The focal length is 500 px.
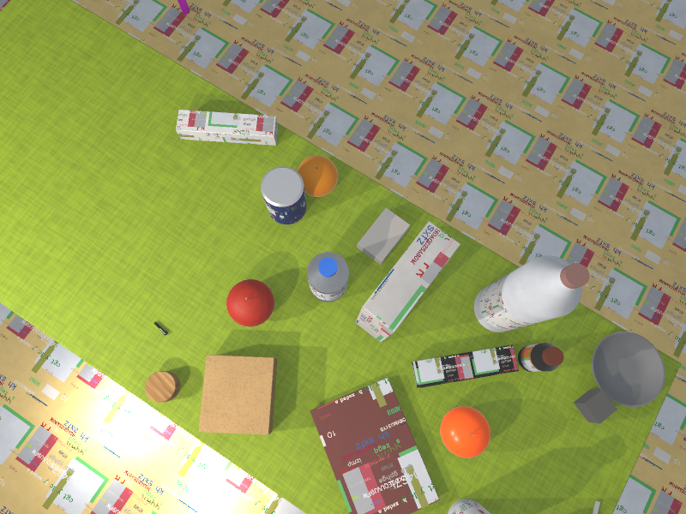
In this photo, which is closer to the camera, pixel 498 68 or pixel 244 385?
pixel 244 385

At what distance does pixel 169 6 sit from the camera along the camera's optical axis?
1866 millimetres

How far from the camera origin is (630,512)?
1.494 m

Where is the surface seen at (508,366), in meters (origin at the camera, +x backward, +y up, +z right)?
(-0.870, -0.189, 0.285)

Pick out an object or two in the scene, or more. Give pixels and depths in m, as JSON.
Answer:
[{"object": "box", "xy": [382, 236], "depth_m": 0.930}, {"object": "can", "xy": [284, 194], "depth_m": 0.858}]

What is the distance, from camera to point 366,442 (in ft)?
2.800

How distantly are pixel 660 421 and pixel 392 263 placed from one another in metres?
1.188

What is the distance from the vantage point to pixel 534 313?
2.318 feet

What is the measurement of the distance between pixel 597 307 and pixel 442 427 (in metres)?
1.045

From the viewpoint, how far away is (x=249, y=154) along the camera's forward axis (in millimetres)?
992

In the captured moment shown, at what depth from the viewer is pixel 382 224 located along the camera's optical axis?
93.5cm

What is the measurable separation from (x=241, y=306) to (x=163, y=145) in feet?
1.257

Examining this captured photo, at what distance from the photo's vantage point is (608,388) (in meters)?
0.893

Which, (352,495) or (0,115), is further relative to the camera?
(0,115)

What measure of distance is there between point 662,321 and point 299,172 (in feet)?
4.489

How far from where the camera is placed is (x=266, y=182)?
862mm

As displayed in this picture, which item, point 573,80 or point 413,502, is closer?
point 413,502

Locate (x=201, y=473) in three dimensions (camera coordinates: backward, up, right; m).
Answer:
(-1.492, -0.641, -0.418)
